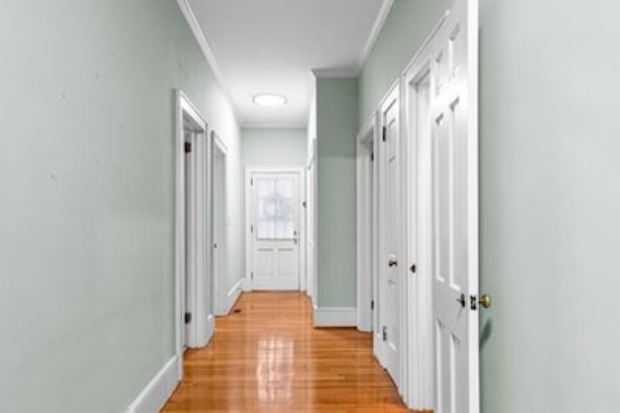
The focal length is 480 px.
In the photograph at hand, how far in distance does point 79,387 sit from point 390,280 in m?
2.44

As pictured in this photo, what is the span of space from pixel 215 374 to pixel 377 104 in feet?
8.31

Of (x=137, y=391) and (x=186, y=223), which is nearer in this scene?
(x=137, y=391)

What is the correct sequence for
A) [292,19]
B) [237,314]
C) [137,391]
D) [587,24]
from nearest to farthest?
[587,24] → [137,391] → [292,19] → [237,314]

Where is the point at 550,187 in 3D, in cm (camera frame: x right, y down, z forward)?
(69, -5, 141)

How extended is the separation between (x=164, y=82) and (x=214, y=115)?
1920 millimetres

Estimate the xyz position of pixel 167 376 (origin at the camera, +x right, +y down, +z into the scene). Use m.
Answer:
(-0.92, 1.09, 3.02)

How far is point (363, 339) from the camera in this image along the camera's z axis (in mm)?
4636

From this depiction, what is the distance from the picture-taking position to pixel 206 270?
174 inches

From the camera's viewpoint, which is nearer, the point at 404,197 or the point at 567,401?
the point at 567,401

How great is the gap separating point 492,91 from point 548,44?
38cm

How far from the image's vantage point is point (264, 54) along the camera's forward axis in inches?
180

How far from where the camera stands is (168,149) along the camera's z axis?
3117 millimetres

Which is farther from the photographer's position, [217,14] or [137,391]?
[217,14]

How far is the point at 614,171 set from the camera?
1.14 metres

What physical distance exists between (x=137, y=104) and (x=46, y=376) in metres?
1.46

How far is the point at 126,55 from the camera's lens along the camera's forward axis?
2.36 m

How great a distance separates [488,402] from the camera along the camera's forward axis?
181 centimetres

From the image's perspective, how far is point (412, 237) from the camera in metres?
3.07

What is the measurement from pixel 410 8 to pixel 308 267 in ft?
16.9

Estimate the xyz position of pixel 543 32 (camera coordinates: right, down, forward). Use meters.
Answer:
(0.68, -0.50, 1.44)

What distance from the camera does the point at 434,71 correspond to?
2.21 metres

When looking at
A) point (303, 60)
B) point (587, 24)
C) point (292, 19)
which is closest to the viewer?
point (587, 24)
